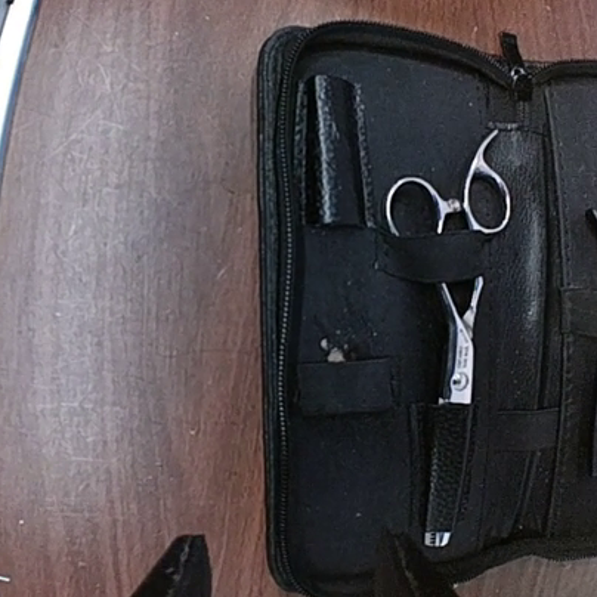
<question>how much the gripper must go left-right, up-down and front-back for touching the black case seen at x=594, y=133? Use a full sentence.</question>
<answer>The hand-frame displacement from the fingertips to the black case is 13.0cm right, 7.6cm up and 12.8cm forward.</answer>
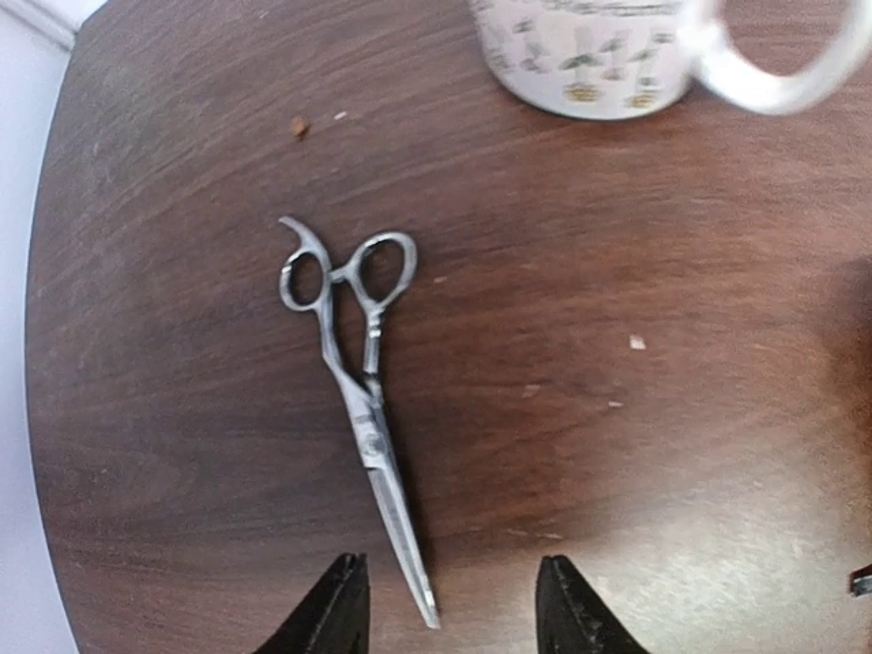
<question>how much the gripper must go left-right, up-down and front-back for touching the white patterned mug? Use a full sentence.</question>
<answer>The hand-frame displacement from the fingertips to the white patterned mug is 4.3cm right, 11.5cm up and 7.6cm forward.</answer>
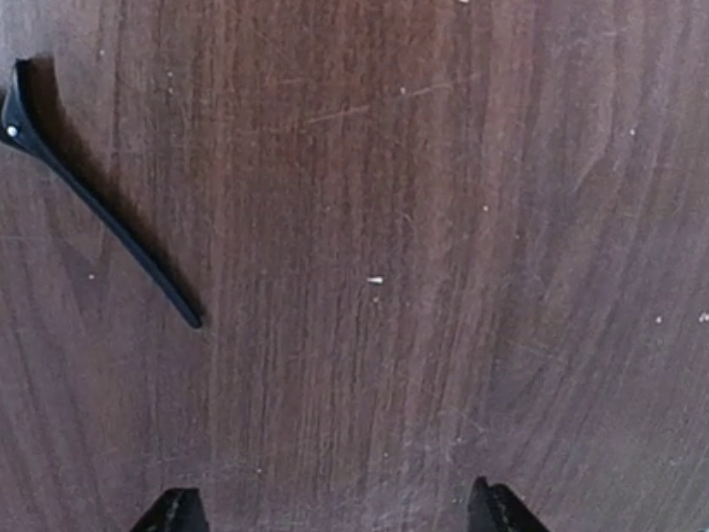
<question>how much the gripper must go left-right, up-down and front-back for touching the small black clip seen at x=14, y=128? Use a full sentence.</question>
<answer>The hand-frame displacement from the fingertips to the small black clip seen at x=14, y=128 is 10.0cm left, 4.3cm up and 9.7cm forward.</answer>
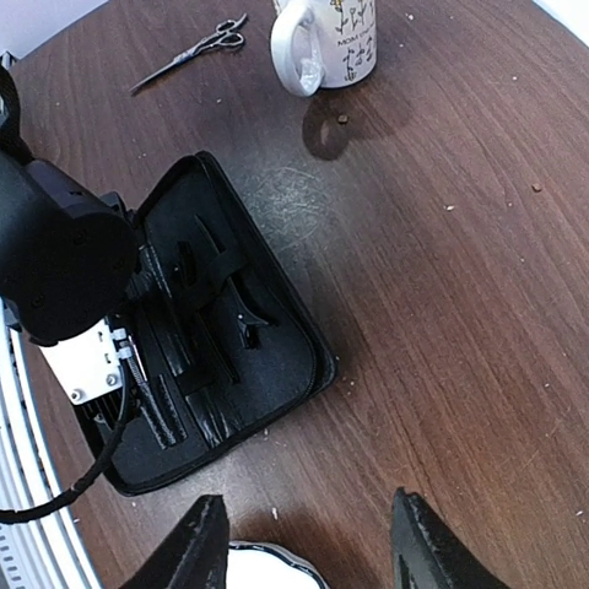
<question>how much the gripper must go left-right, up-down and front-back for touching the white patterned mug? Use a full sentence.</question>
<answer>The hand-frame displacement from the fingertips to the white patterned mug is 1.6cm right, 15.8cm up and 30.1cm forward.</answer>
